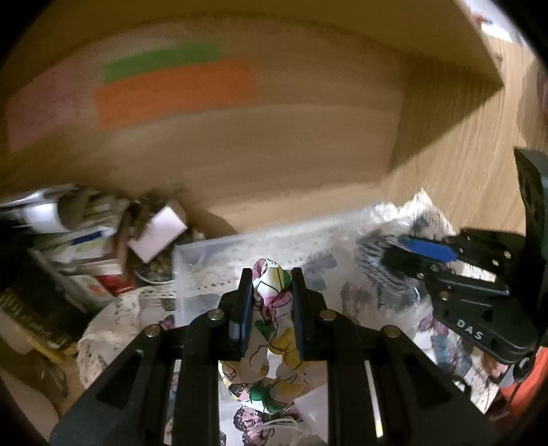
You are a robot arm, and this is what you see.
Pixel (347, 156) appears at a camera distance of 0.36 m.
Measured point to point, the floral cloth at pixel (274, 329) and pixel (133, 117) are 0.26 m apart.
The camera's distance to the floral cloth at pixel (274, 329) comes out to 0.10 m.
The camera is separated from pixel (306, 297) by 0.09 m.
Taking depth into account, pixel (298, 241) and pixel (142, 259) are 0.22 m apart.
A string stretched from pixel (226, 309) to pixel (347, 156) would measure 0.36 m.
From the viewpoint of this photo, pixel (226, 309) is 0.08 m away.
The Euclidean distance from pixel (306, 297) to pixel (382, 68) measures 0.40 m.
